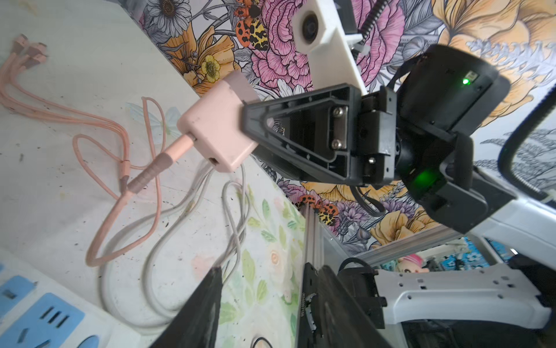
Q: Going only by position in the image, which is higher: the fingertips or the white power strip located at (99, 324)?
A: In the image, the fingertips appear higher than the white power strip located at (99, 324).
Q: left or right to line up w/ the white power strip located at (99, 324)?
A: Left!
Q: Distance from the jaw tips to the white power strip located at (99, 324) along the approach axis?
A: 3.4 centimetres more.
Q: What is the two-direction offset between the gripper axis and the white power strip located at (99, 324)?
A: Move the gripper 14.6 centimetres left and 10.0 centimetres down.
